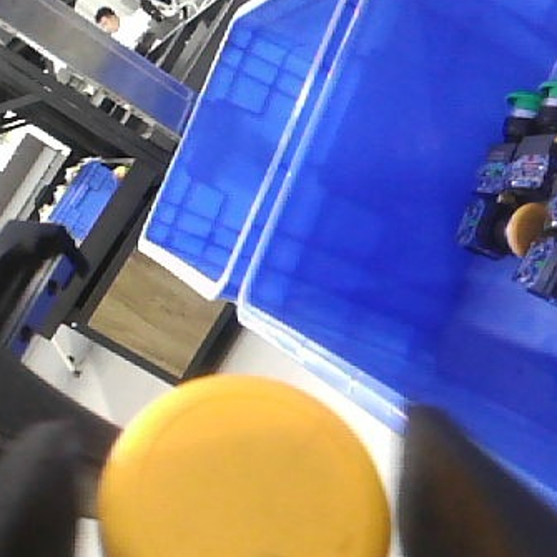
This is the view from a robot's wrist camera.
(1) What's the range from the camera to the yellow button at (x=245, y=519)? Answer in cm. No need to be exact.
Solution: Depth: 10 centimetres.
